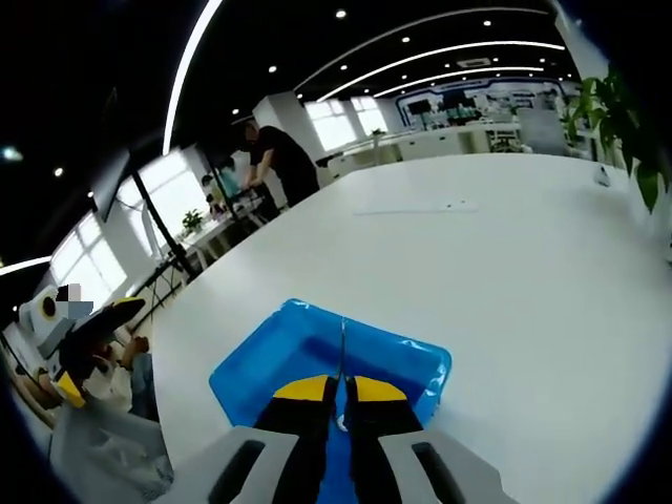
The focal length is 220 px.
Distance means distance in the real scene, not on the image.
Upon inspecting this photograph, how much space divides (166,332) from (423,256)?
571 mm

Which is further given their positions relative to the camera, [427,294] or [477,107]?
[477,107]

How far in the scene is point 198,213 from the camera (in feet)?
8.804

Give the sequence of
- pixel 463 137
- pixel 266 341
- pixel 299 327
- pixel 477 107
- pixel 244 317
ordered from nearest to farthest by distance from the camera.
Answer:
1. pixel 266 341
2. pixel 299 327
3. pixel 244 317
4. pixel 463 137
5. pixel 477 107

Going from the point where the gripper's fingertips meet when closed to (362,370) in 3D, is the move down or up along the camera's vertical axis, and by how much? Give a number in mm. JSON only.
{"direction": "down", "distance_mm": 24}

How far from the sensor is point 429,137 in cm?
195.1

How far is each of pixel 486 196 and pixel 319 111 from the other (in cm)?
558.3

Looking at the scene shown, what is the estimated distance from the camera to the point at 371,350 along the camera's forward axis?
0.159 m

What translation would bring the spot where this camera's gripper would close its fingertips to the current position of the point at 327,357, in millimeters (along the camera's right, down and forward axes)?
(-16, 23, 77)

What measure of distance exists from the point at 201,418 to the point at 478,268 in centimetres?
37.2

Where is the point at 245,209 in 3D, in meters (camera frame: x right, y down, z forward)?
(-0.915, -0.587, 1.973)

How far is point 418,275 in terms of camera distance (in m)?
0.259

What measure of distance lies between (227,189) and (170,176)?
2.897 metres

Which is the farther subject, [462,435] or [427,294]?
[427,294]

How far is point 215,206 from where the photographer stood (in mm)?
3214

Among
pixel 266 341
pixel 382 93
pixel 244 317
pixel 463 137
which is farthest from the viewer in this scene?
pixel 382 93

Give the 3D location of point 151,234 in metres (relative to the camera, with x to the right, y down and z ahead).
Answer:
(-0.697, -0.131, 0.601)

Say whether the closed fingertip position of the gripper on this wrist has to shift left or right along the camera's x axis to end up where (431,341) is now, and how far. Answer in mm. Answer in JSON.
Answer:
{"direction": "right", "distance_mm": 78}

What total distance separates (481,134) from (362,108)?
3728mm

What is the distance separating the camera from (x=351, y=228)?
1.507 feet

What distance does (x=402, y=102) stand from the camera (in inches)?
194.19

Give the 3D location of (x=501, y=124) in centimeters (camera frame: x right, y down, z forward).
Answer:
(190.9, -171.4, 165.7)

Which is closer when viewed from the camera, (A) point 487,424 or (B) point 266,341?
(A) point 487,424

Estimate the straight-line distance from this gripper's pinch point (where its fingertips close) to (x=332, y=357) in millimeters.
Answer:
79

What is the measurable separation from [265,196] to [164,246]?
230.7cm

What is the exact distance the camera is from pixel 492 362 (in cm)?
13.4

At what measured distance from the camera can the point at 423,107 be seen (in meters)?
3.628
